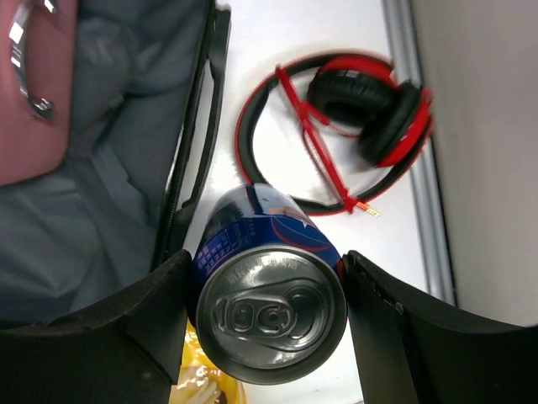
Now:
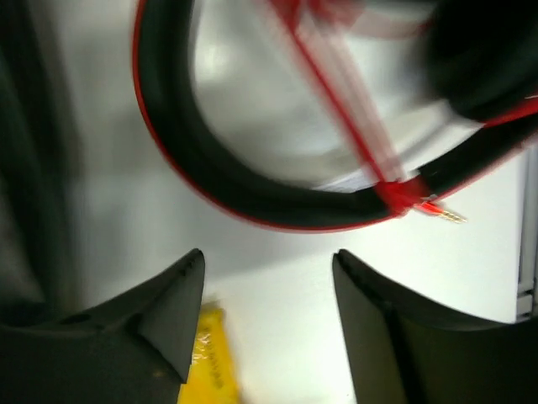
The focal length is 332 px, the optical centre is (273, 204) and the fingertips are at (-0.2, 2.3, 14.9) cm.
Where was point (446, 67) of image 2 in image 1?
[366, 145]
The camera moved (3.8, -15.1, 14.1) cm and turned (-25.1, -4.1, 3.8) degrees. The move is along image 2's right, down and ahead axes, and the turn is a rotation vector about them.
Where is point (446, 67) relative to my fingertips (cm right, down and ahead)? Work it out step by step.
Match in image 1: (366, 145)
Lens distortion: small
With the camera's turn undone = (366, 145) rotated by (25.1, 4.1, -3.8) degrees = (405, -44)
Parallax in y = -44 - 67 = -111 px
Pixels from centre = -44 - 204 = -248 px
Depth = (focal length * move down - pixels from centre * move ahead) / parallax = (332 * (-15.1) - (-248) * 14.1) / (-111) = (-5013.2 - (-3496.8)) / (-111) = -1516.4 / (-111) = 13.7 cm
Right of the camera = (x - centre x) * depth / focal length = (446 - 273) * 13.7 / 332 = 7.1 cm
Down from the camera = (y - centre y) * depth / focal length = (67 - 204) * 13.7 / 332 = -5.7 cm
Offset = (right, down, depth) - fingertips = (7.1, -5.7, 13.7) - (-0.2, 2.3, 14.9) = (7.3, -8.0, -1.2) cm
Between the fingers? no
